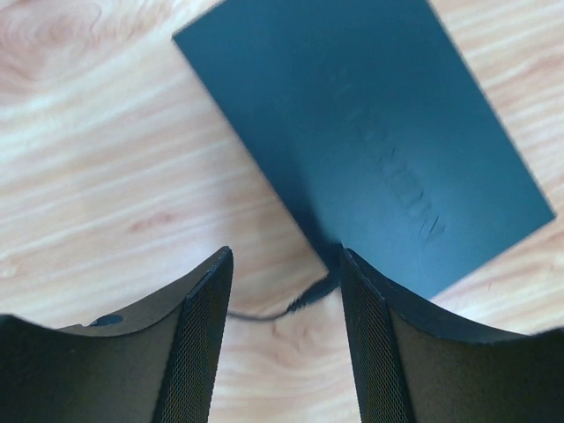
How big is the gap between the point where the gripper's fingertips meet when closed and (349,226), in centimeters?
3.2

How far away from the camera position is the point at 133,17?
166 millimetres

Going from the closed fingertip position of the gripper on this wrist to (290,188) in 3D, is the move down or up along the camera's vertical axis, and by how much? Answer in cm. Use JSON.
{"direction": "up", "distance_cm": 3.2}

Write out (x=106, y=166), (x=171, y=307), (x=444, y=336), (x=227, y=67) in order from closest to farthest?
(x=444, y=336) → (x=171, y=307) → (x=227, y=67) → (x=106, y=166)

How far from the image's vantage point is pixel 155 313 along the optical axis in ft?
0.271

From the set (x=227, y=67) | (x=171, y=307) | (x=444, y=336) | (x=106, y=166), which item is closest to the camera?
(x=444, y=336)

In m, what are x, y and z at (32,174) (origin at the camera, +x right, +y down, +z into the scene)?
(-0.129, -0.020, 0.171)

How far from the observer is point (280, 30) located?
14.3 cm

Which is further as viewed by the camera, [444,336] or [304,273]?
[304,273]

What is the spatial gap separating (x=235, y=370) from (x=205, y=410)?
78mm

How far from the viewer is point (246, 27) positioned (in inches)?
5.64

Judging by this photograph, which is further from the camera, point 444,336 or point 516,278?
point 516,278

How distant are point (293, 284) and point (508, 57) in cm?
15.7

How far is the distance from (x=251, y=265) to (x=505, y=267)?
0.133m

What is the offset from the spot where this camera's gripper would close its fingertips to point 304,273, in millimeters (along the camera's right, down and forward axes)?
(10, 10, 29)

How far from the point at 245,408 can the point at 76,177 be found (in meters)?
0.150

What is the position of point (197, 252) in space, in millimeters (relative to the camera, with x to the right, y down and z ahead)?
(-46, 20, 176)

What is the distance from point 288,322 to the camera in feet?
0.591

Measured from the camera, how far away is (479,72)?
6.72 inches

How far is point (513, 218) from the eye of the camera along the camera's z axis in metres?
0.152

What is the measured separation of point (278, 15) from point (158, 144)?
0.273 feet

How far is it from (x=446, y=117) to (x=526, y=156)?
6.2 centimetres

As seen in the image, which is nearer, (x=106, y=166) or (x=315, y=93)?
(x=315, y=93)

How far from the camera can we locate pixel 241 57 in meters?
0.144

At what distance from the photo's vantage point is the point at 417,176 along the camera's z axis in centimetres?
15.0

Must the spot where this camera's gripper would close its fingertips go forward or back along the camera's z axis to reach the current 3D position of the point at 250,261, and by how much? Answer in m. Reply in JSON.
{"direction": "forward", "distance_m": 0.028}

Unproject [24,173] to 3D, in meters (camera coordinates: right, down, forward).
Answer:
(-0.133, -0.021, 0.171)
